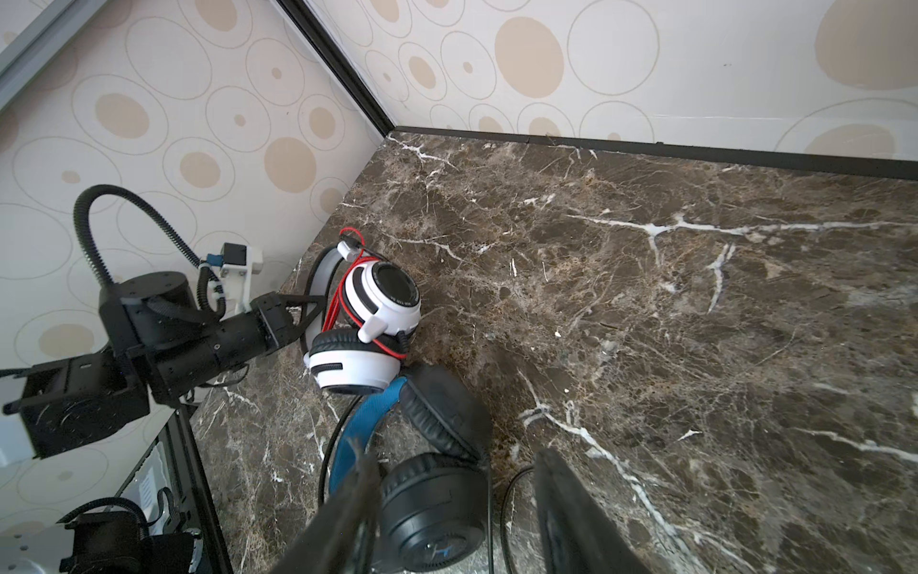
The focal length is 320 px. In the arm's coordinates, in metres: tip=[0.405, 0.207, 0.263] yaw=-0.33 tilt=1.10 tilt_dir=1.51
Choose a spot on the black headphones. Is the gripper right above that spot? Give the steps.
Black headphones: pixel (431, 496)
Going straight down, the gripper lands at: (588, 490)
Offset right in the picture ≈ -0.102 m
Offset up in the picture ≈ -0.003 m
Picture right, in the arm's axes = (cos(yaw), sin(yaw)) = (cos(-0.33), sin(-0.33)) = (0.946, -0.324)
Picture up, in the arm's axes = (-sin(yaw), cos(yaw)) = (0.324, 0.946)
Move = offset right × picture right + offset up × picture up = -0.102 × (0.946, -0.324) + (-0.003) × (0.324, 0.946) = (-0.097, 0.030) m
Goal = tip + move = (0.405, 0.207) + (-0.097, 0.030) = (0.308, 0.237) m
Distance to move = √((-0.097)² + 0.030²) = 0.102 m
Lined up (within 0.02 m)? 0.102 ≥ 0.02, so no
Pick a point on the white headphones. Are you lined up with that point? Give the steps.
White headphones: pixel (373, 318)
Going straight down, the gripper lands at: (588, 490)
Offset right in the picture ≈ -0.170 m
Offset up in the picture ≈ 0.147 m
Picture right, in the arm's axes = (cos(yaw), sin(yaw)) = (cos(-0.33), sin(-0.33)) = (0.946, -0.324)
Picture up, in the arm's axes = (-sin(yaw), cos(yaw)) = (0.324, 0.946)
Move = offset right × picture right + offset up × picture up = -0.170 × (0.946, -0.324) + 0.147 × (0.324, 0.946) = (-0.113, 0.194) m
Goal = tip + move = (0.405, 0.207) + (-0.113, 0.194) = (0.292, 0.401) m
Distance to move = √((-0.113)² + 0.194²) = 0.225 m
Lined up (within 0.02 m)? 0.225 ≥ 0.02, so no
